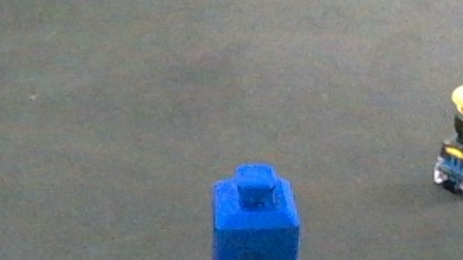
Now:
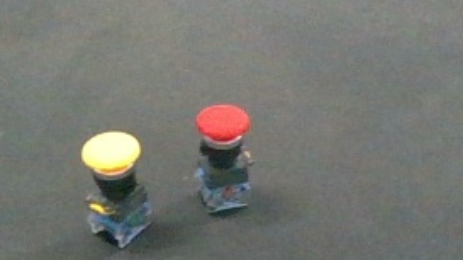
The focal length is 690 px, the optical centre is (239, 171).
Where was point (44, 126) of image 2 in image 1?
[363, 96]
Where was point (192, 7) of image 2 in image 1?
out of view
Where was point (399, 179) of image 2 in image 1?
out of view
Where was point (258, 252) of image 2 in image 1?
out of view
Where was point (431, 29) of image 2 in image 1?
out of view
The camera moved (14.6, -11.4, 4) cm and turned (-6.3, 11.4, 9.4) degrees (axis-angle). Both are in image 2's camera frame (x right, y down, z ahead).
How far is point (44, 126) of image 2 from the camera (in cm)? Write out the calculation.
Same point in image 1: (363, 96)
Lens distortion: small
With the camera's turn undone = (363, 96) rotated by (6.3, -11.4, -9.4) degrees = (206, 11)
Disparity in x = 206 − 44 = 162 px
Pixels from centre = 206 − 239 = -33 px
Depth = (focal length × move right − pixels from centre × move ahead) / disparity = (690 × 14.6 − (-33) × 4) / 162 = (10074 − (-132)) / 162 = 10206 / 162 = 63.0 cm
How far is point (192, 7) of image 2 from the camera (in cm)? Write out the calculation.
Same point in image 1: out of view, so can't triangulate
Estimated depth ≈ 84.6 cm
